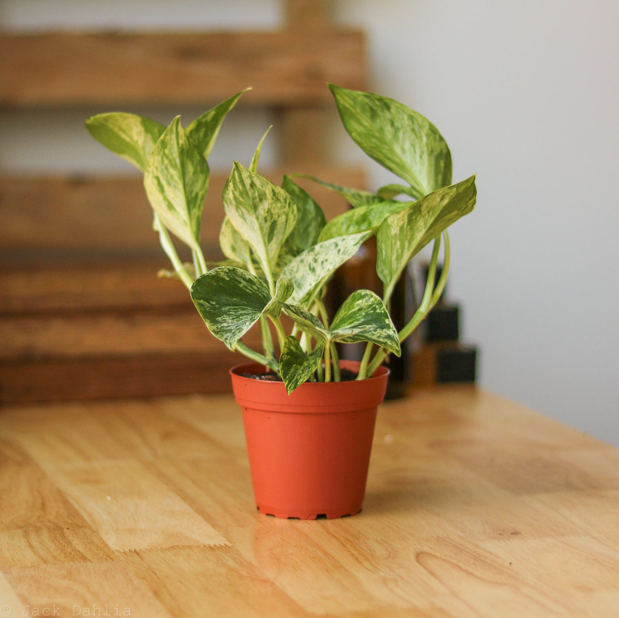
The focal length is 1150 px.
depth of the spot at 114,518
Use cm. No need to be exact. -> Roughly 76 cm.
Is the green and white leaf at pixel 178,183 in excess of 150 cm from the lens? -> No.
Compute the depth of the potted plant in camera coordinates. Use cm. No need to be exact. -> Roughly 71 cm.
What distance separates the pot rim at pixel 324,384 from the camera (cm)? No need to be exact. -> Roughly 72 cm.
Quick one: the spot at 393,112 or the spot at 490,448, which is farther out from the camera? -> The spot at 490,448.
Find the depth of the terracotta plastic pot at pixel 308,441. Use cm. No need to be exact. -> Roughly 73 cm.
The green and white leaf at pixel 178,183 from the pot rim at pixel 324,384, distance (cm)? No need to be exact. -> Roughly 16 cm.
